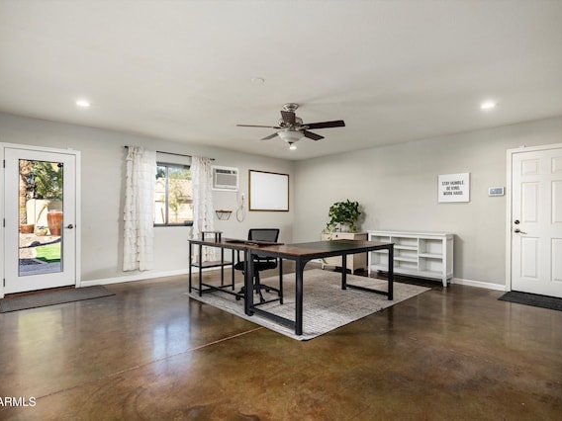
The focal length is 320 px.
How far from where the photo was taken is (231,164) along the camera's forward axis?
271 inches

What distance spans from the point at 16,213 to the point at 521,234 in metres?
7.29

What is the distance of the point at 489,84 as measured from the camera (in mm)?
3328

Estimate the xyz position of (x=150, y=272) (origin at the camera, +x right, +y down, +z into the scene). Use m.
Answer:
(-2.33, 1.11, 5.73)

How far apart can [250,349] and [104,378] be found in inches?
43.8

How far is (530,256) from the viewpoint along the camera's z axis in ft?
15.2

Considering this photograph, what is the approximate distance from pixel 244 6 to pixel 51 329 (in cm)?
345

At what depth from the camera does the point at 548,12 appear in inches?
84.9

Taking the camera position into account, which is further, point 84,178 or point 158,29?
point 84,178

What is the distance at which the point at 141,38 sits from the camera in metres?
2.50

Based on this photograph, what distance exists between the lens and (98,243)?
17.0 ft

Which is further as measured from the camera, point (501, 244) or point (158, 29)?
point (501, 244)

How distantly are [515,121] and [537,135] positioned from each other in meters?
0.38

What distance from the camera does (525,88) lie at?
11.3ft

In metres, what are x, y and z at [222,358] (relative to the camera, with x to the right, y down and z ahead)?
(-0.48, 1.20, 2.59)

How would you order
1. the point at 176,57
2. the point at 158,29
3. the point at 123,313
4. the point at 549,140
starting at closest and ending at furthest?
the point at 158,29, the point at 176,57, the point at 123,313, the point at 549,140

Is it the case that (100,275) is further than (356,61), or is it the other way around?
(100,275)

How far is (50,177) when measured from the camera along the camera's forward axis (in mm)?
4768

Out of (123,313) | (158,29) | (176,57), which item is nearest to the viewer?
(158,29)

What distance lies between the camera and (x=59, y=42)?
257 centimetres

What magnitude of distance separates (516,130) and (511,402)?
13.9 feet

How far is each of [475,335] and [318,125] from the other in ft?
8.74

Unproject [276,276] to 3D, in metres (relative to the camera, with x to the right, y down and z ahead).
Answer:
(-0.08, 1.20, 5.80)
